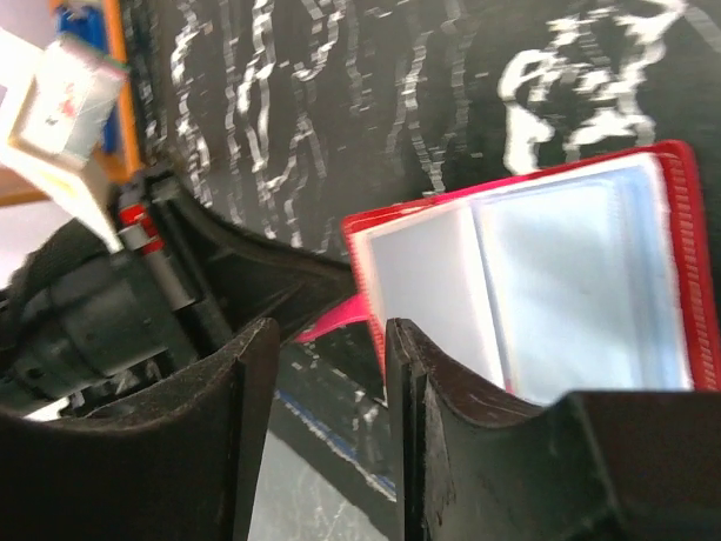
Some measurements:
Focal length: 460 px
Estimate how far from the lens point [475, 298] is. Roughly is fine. It's about 9 in away.
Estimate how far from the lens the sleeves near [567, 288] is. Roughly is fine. It's about 8 in away.
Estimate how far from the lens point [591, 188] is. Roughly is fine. It's about 7 in away.
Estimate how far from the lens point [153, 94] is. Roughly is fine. It's about 18 in away.
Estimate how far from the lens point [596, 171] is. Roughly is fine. It's about 7 in away.
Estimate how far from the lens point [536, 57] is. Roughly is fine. It's about 7 in away.
